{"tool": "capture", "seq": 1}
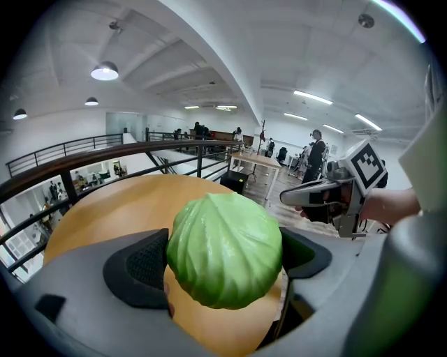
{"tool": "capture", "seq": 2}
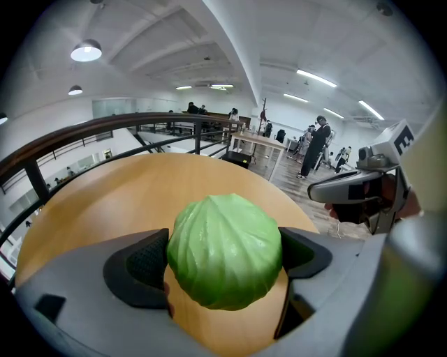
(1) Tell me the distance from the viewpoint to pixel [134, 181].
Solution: 0.31 m.
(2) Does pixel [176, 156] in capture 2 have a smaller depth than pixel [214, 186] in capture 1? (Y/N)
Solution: Y.
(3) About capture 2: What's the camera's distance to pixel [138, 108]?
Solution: 4.48 m.
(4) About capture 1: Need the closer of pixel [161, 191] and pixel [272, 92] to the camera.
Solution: Pixel [161, 191].
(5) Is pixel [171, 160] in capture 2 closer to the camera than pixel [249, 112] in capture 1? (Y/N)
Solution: Y.
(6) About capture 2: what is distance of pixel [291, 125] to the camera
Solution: 5.51 m.
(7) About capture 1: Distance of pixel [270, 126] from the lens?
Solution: 6.09 m.
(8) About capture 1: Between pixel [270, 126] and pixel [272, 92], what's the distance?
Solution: 2.49 m.
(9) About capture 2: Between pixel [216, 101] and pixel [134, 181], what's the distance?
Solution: 7.36 m.
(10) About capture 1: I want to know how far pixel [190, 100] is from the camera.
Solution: 6.08 m.
